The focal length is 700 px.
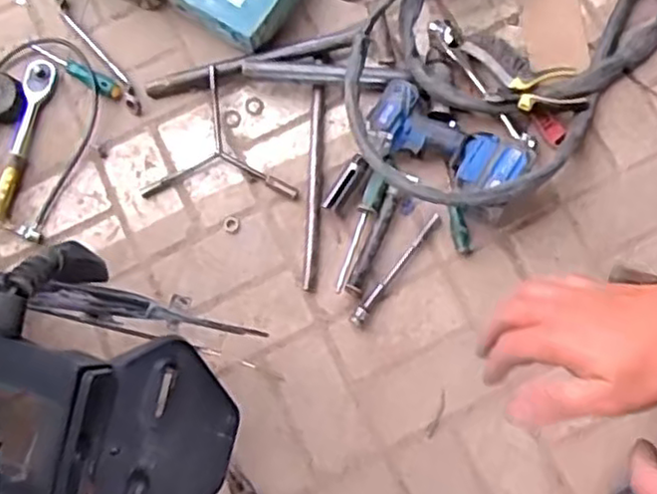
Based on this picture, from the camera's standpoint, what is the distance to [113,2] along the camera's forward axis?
1.139 m

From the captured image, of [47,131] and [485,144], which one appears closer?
[485,144]

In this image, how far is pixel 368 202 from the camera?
1.014 m

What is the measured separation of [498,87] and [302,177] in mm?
326

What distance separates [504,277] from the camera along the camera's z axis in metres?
1.022

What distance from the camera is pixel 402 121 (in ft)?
3.370

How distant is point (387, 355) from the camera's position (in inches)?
39.62

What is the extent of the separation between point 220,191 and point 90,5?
38.6 centimetres

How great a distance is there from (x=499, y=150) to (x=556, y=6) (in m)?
0.322

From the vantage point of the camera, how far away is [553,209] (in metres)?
1.046

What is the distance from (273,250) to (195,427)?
60.5cm

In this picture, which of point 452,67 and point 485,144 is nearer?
point 485,144

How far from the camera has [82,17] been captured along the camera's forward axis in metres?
1.139

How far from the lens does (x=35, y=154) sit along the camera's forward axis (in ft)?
3.584

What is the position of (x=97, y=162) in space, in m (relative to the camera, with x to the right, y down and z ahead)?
(-0.357, -0.130, 1.086)

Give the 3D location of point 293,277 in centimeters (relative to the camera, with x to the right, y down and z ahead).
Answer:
(-5.2, 4.5, 103.6)

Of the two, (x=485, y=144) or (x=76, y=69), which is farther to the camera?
(x=76, y=69)

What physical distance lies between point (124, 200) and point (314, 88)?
1.100 ft

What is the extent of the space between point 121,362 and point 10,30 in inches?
36.42

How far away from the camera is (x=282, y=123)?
3.607ft

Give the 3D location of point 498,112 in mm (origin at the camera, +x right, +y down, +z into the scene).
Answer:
(252, -200, 1047)
